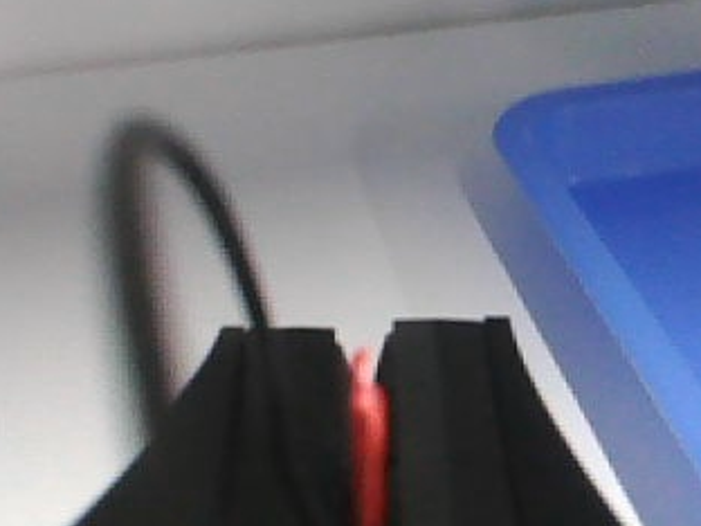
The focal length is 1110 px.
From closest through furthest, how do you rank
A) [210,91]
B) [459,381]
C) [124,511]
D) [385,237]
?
1. [124,511]
2. [459,381]
3. [385,237]
4. [210,91]

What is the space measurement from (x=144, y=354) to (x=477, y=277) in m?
0.111

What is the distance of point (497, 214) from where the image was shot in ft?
1.327

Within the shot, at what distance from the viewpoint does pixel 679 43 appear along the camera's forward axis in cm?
51.5

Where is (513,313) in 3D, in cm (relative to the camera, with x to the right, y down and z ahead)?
(5.2, 1.6, 35.8)

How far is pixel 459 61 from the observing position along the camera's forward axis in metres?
0.511

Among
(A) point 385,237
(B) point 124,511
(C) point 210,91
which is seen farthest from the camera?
(C) point 210,91

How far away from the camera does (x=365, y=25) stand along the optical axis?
0.543 meters

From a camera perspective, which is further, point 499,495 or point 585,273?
point 585,273

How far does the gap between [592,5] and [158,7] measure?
0.725 feet

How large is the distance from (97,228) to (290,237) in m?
0.073

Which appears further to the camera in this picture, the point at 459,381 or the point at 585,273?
the point at 585,273

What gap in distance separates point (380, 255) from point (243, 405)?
284 mm

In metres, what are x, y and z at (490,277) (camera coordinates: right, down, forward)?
(0.047, 0.005, 0.374)

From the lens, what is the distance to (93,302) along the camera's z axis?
1.229 feet

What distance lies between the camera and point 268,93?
1.618ft

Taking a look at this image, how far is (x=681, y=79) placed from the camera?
41.9cm

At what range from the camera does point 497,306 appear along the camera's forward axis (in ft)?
1.186

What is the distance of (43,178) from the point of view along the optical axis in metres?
0.440

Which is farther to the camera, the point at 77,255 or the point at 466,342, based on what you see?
the point at 77,255

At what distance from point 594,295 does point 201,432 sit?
23.5 cm

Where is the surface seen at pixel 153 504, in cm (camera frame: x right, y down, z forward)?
(-1.4, 1.8, 8.5)

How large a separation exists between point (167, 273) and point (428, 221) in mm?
94
